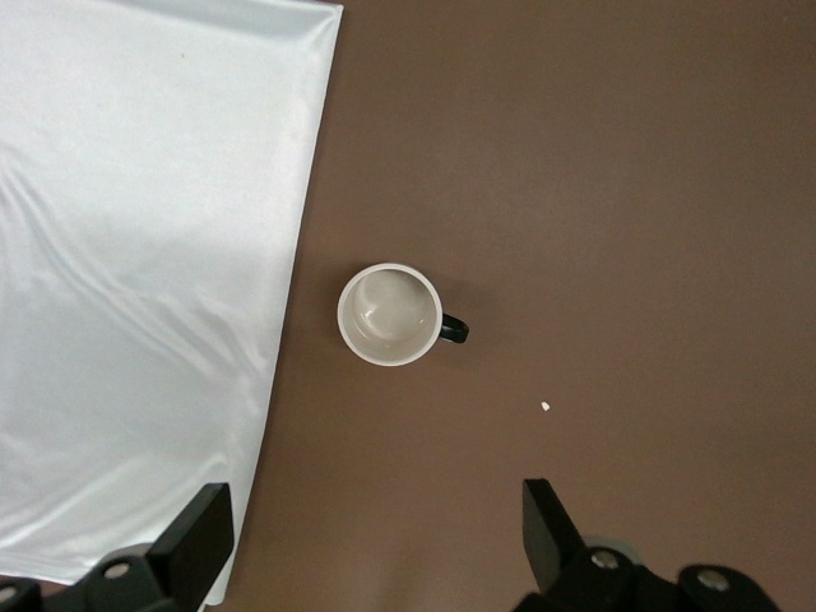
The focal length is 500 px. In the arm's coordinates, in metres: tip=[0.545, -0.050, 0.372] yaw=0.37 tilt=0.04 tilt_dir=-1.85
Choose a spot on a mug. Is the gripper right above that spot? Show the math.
Mug: pixel (392, 319)
Spot straight below the gripper: (406, 312)
Error right in the picture ~ -0.016 m
Error up in the picture ~ -0.008 m
Picture right, in the arm's axes = (cos(yaw), sin(yaw)) = (cos(0.37), sin(0.37)) = (0.932, 0.362)
Picture up, in the arm's axes = (-sin(yaw), cos(yaw)) = (-0.362, 0.932)
Move = error right * picture right + error up * picture up = -0.016 * (0.932, 0.362) + (-0.008) * (-0.362, 0.932) = (-0.012, -0.013) m
New position = tip + move = (0.545, -0.050) + (-0.012, -0.013) = (0.533, -0.063) m
Length of the move = sqrt((-0.012)**2 + (-0.013)**2) = 0.018 m
Lined up (within 0.02 m)? 0.018 < 0.02, so yes
